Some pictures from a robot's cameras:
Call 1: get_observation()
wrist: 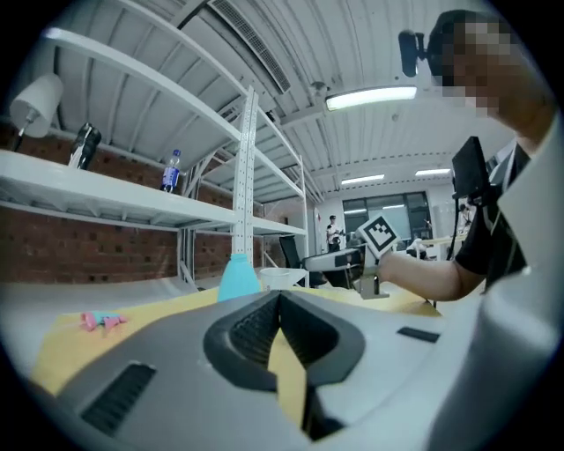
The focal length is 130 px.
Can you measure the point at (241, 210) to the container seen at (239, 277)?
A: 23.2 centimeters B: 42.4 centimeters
B
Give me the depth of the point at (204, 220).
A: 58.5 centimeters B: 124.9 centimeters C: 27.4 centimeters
A
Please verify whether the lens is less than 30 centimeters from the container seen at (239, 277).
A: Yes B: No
A
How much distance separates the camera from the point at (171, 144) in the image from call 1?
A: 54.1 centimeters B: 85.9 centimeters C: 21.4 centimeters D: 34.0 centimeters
A
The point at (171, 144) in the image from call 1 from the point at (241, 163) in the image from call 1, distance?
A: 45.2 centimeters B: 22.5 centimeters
A
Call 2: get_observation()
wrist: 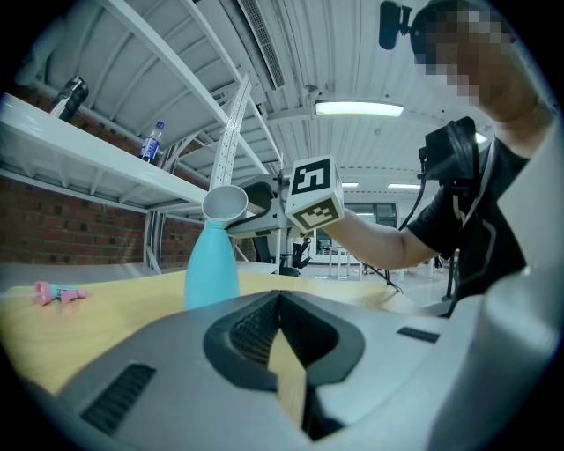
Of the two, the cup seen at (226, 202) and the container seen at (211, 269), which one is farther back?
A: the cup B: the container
A
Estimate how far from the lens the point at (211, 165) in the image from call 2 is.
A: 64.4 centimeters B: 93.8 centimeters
B
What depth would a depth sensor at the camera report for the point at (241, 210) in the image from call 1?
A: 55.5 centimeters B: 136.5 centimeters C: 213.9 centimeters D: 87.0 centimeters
A
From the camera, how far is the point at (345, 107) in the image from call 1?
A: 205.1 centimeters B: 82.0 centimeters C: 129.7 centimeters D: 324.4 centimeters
C
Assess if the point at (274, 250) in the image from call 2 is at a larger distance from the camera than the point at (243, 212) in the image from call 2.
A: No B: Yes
B
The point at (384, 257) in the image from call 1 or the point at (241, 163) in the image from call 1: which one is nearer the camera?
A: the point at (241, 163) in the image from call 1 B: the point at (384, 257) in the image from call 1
B
